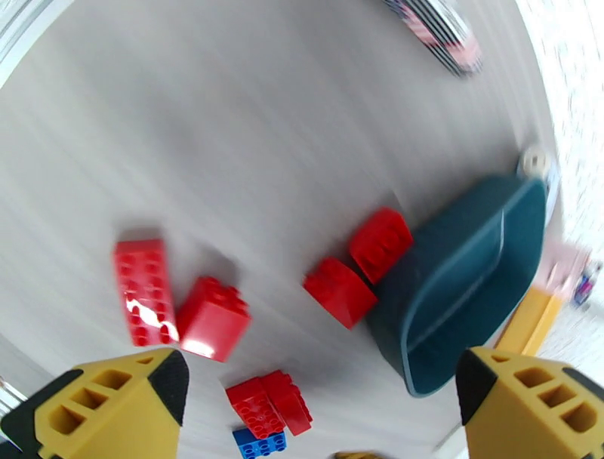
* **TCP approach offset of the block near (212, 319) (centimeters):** 6.7
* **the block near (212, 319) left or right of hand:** left
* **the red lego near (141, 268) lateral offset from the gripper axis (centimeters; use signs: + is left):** 9.6
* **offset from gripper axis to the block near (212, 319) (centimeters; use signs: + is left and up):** [5.9, -4.2]
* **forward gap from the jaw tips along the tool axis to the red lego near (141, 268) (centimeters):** 6.9
